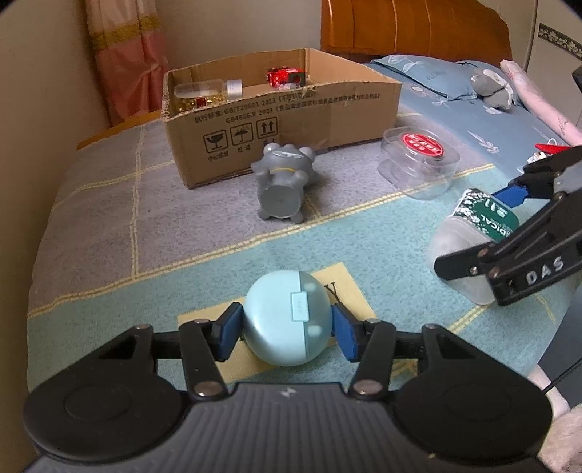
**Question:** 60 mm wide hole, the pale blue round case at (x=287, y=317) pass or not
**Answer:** Yes.

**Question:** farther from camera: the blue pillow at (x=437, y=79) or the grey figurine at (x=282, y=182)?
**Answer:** blue pillow

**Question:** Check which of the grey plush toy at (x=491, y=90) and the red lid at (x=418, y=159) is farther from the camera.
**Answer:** grey plush toy

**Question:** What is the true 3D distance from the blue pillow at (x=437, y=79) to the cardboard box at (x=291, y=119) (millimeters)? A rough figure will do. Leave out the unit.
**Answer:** 944

